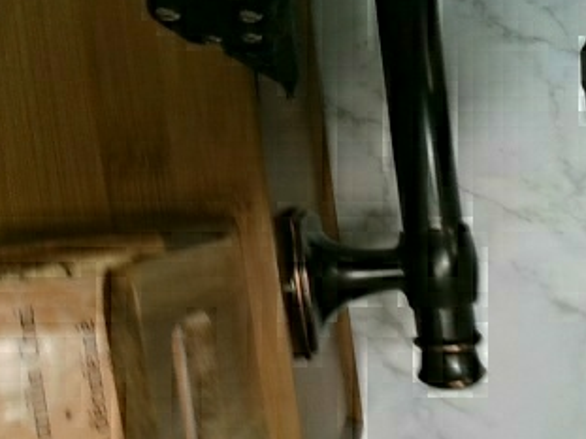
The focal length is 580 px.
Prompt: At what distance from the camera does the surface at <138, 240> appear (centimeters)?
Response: 12.5 centimeters

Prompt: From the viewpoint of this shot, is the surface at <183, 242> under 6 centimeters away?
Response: no

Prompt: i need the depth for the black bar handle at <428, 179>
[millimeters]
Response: 200 millimeters

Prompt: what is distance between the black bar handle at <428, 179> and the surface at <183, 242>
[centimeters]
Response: 9.9 centimeters

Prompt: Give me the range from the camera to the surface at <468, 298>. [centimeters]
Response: 20.1 centimeters

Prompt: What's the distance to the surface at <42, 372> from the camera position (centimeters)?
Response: 13.7 centimeters

